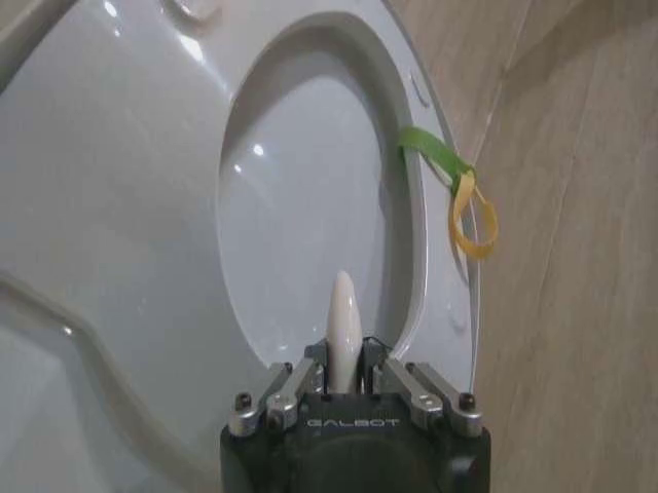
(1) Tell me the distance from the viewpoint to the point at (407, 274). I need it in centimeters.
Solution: 34.4 cm.
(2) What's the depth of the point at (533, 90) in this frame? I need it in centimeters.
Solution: 90.7 cm.
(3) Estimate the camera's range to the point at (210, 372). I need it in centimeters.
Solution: 21.0 cm.
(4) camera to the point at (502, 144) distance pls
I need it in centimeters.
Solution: 92.1 cm.
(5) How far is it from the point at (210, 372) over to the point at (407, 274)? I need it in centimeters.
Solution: 20.8 cm.
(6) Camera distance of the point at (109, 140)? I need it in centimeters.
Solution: 18.3 cm.
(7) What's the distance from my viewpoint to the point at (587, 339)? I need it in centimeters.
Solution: 55.4 cm.
